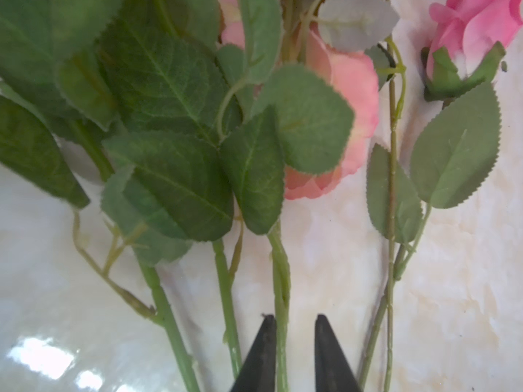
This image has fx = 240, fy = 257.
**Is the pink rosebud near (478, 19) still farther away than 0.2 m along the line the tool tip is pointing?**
No.

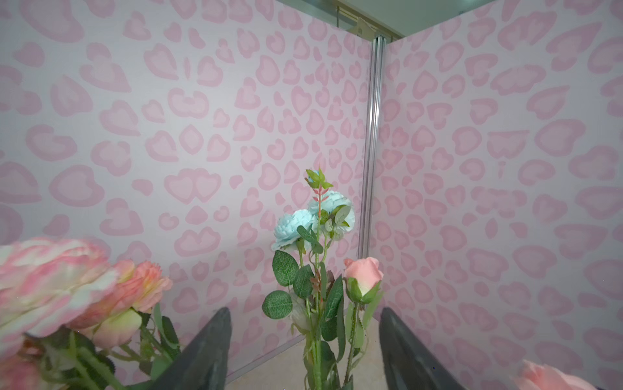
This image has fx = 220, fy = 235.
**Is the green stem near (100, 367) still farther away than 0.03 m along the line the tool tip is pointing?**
No.

